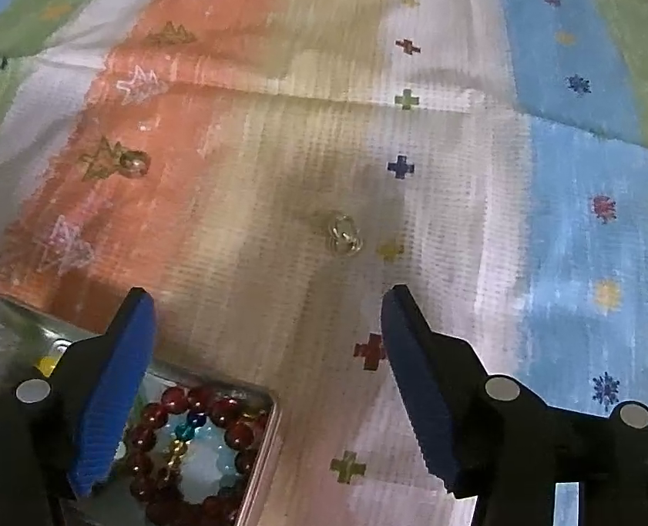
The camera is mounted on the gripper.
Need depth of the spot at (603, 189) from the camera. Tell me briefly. Roughly 10.9 inches from the viewpoint.
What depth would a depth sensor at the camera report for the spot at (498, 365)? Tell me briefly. It's roughly 9.3 inches from the lens.
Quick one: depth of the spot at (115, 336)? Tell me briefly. The spot at (115, 336) sits about 3.8 inches away.
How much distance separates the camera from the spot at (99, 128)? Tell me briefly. 11.7 inches from the camera.
